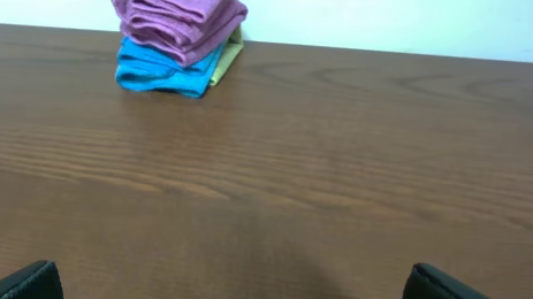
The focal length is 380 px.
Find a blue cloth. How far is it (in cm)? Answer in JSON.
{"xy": [149, 70], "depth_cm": 45.1}
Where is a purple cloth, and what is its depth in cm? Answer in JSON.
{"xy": [179, 9], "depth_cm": 40.3}
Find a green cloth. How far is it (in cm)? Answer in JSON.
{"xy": [228, 61], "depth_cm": 52.4}
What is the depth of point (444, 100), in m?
0.472
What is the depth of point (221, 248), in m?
0.288
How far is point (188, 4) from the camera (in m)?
0.402
